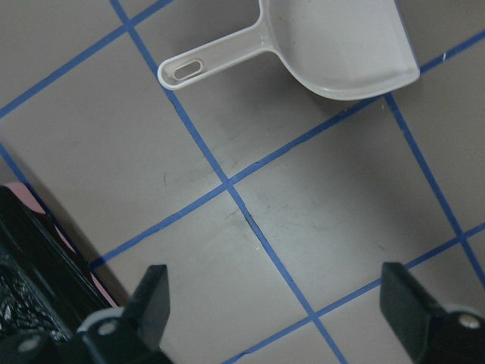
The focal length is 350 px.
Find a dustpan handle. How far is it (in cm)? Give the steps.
Location: (216, 56)
Edges: (158, 80), (267, 35)
Apparent size = √((267 - 158)² + (80 - 35)²) = 118 px
Physical size ≈ 12.8 cm
Depth = focal length × physical size / apparent size = 350 × 12.8 / 118 = 38.0 cm
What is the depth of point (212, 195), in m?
0.487
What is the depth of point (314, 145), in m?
0.470
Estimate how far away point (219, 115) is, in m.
0.464
